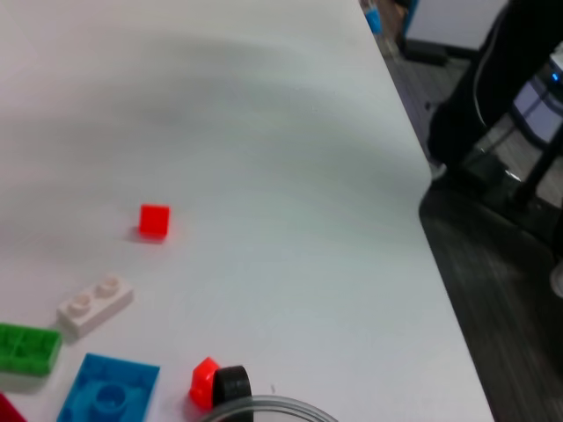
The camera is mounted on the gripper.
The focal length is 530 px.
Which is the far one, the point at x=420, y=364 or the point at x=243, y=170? The point at x=243, y=170
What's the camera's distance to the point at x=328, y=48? Roughly 53.7 cm
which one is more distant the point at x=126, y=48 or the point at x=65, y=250 The point at x=126, y=48
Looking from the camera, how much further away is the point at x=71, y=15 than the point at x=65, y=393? Roughly 26.7 cm
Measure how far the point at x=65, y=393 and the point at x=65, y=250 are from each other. Roughly 8.5 cm
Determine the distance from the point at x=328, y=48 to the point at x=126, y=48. Roughly 19.6 cm
